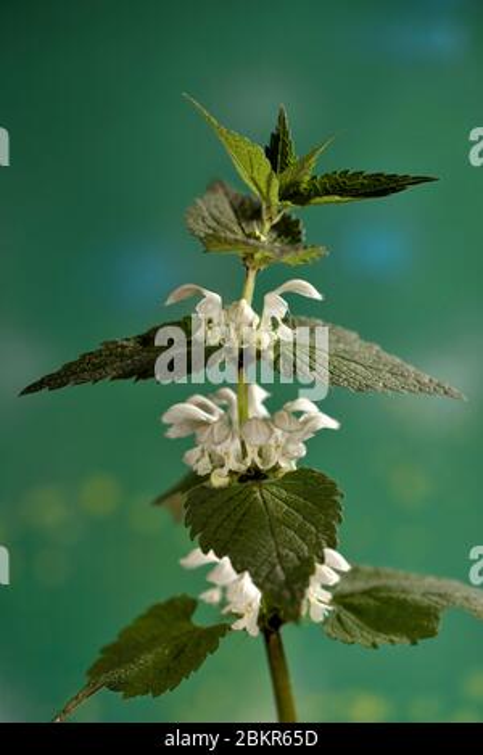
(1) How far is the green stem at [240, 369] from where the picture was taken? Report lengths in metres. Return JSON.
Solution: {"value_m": 0.323}
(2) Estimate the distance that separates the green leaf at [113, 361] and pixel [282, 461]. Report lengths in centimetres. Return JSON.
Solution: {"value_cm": 4.8}
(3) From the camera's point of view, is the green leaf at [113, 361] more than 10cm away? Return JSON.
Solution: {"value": true}
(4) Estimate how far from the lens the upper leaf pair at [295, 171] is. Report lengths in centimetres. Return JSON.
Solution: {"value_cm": 32.4}
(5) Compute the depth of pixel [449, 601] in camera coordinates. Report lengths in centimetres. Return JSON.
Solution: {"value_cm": 36.3}
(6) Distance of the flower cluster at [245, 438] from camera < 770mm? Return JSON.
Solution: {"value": true}
